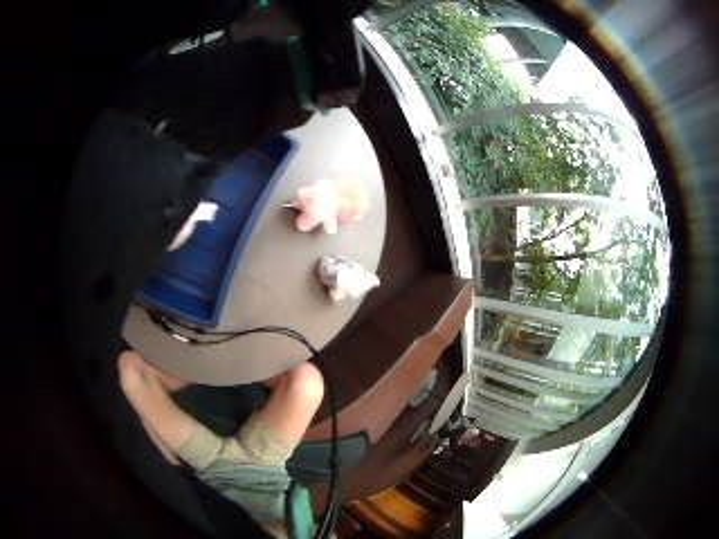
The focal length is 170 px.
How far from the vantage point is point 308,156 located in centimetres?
38.5

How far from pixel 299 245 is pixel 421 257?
48.33 inches

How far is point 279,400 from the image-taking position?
33.6cm

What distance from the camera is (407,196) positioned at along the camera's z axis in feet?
4.230

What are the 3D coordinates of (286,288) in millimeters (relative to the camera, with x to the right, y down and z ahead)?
(-188, 70, 382)

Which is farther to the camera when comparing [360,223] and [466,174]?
[466,174]

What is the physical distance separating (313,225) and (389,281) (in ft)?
3.036

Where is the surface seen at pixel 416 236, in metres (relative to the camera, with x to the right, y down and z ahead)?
(0.436, -0.192, 1.389)

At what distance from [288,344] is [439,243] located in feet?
4.072

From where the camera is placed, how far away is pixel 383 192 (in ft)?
1.804

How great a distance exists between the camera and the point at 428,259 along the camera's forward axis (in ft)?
4.836

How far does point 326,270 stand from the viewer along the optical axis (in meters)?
0.391

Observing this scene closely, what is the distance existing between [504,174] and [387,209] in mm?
948

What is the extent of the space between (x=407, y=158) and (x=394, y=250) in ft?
2.244

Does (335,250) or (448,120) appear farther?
(448,120)

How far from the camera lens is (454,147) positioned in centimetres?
110.6

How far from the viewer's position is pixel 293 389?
35.1cm

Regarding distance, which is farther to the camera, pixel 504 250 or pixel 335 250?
pixel 504 250

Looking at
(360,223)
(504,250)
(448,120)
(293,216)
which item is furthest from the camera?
(504,250)

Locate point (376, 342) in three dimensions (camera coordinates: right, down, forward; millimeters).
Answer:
(64, 467, 896)

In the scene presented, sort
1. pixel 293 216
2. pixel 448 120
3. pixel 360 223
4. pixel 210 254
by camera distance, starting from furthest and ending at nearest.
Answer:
pixel 448 120, pixel 360 223, pixel 293 216, pixel 210 254

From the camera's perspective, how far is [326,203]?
0.336 m

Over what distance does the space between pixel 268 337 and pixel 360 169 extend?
1.761 ft
